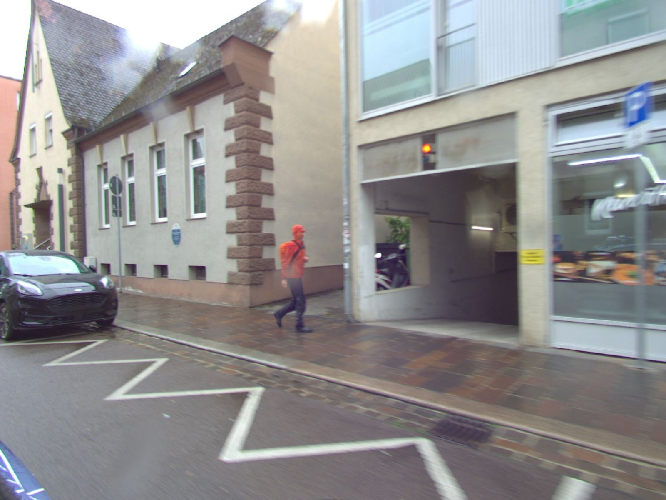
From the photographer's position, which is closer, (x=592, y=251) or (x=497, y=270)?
(x=592, y=251)

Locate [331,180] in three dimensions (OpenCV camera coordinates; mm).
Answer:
(-44, -1964, 12118)

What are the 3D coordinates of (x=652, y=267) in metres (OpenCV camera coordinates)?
(3.74, 0.19, 4.87)

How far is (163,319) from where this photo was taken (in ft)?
40.9

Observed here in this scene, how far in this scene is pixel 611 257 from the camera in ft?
16.8

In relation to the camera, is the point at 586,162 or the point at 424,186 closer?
the point at 586,162

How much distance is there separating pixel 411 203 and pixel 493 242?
16.3ft

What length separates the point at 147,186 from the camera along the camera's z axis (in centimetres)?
1278

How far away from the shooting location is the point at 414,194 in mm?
9093

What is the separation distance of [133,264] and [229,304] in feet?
18.9

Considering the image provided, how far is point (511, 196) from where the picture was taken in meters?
12.4

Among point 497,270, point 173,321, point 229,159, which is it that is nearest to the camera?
point 229,159

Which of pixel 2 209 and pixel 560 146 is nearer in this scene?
pixel 560 146

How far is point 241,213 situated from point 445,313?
545cm

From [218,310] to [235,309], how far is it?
0.41 m

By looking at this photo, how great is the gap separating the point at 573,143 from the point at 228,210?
7492 millimetres

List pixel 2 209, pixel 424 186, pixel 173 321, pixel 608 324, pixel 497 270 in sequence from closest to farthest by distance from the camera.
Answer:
pixel 608 324 < pixel 424 186 < pixel 173 321 < pixel 497 270 < pixel 2 209

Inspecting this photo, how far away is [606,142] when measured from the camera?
5118 millimetres

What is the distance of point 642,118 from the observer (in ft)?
15.0

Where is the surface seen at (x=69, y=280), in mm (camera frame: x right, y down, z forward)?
(-4586, 517, 7205)

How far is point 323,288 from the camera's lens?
11.8 meters

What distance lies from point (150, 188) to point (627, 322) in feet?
40.4

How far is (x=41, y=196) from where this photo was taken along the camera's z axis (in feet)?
61.5
